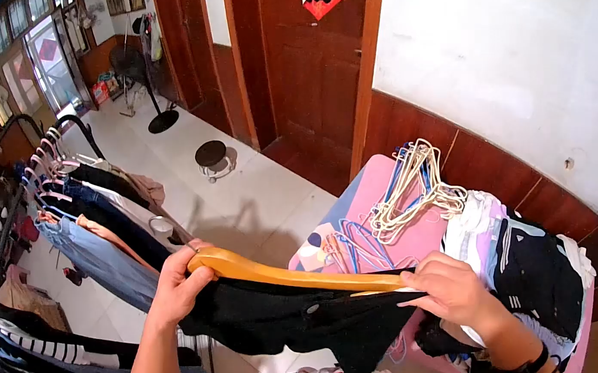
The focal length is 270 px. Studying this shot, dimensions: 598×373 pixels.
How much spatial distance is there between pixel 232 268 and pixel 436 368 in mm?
648

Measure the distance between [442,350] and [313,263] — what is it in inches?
18.33

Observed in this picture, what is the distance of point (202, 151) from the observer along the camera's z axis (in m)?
1.978

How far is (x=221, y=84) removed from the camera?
1859 millimetres

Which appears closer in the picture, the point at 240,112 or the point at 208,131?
the point at 240,112

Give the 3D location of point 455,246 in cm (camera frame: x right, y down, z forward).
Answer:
(47.8, 18.6, 69.8)

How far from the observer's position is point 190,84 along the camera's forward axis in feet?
7.660

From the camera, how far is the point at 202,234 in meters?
1.862

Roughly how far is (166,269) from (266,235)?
4.827 feet

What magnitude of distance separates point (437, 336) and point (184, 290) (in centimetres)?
65.5

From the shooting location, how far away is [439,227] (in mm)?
792

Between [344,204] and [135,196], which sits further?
[344,204]

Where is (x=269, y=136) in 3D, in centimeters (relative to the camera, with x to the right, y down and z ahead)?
(-23.8, -39.9, 209.0)

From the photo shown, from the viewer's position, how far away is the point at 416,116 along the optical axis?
38.87 inches

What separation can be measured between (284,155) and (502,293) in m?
1.821

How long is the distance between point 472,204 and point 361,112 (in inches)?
25.72

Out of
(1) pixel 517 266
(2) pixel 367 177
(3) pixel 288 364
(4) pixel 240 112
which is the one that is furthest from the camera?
(4) pixel 240 112

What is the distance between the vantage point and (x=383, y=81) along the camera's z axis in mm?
986

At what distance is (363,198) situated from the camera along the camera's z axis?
905 millimetres

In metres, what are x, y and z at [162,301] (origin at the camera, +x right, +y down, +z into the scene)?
(-0.177, 0.140, 0.277)

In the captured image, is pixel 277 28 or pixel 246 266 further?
pixel 277 28

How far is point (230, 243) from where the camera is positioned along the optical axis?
1779mm

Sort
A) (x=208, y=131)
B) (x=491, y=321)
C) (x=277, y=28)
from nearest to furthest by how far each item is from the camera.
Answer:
(x=491, y=321), (x=277, y=28), (x=208, y=131)
